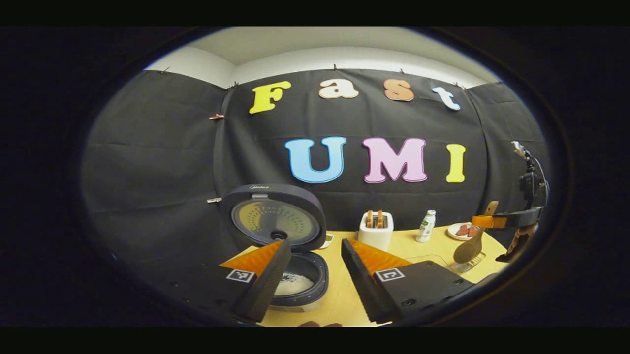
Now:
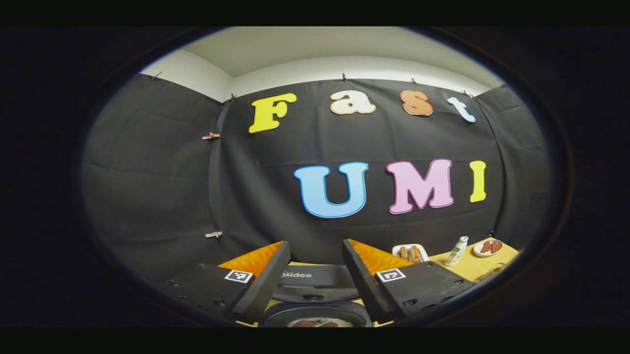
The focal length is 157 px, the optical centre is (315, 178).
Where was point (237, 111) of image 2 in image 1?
[240, 96]
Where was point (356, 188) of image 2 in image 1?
[335, 158]
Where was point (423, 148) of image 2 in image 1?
[399, 128]
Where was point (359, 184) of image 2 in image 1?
[338, 155]
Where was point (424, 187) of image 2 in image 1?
[397, 161]
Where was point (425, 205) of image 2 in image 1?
[399, 177]
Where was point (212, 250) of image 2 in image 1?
[211, 215]
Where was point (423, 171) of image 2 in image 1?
[397, 147]
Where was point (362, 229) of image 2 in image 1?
[342, 195]
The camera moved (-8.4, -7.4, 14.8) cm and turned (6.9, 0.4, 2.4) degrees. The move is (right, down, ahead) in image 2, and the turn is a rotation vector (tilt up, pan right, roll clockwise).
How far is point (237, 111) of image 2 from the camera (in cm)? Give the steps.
In image 1: (240, 96)
Lens distortion: too large to triangulate
Estimated depth ~ 84.4 cm
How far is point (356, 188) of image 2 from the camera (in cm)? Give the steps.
In image 1: (335, 158)
Lens distortion: small
Corrected for the turn = (335, 158) rotated by (-6.9, -0.4, -2.4) degrees = (333, 176)
Parallax in x = 333 - 356 = -23 px
Pixels from centre = 333 - 315 = 18 px
Depth = (focal length * move right - pixels from centre * move ahead) / parallax = (157 * (-8.4) - 18 * 14.8) / (-23) = (-1318.8 - 266.4) / (-23) = -1585.2 / (-23) = 68.9 cm
